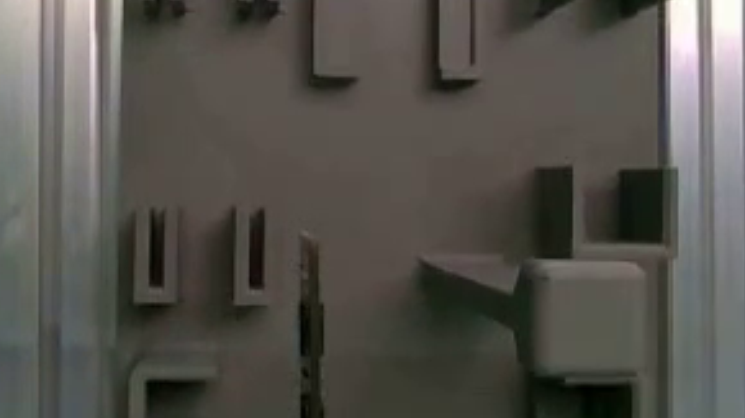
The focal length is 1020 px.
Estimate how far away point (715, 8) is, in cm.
40.1
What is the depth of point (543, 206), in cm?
38.8
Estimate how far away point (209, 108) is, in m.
0.391
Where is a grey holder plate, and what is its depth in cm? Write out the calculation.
Position in the image: (409, 78)
Edge pixels: (121, 168), (668, 175)
Span in the image = √((668 − 121)² + (175 − 168)²) = 547 px
Actual span ≈ 20.1 cm
Depth = focal length × actual span ÷ span in the image = 1020 × 20.1 ÷ 547 = 37.5 cm
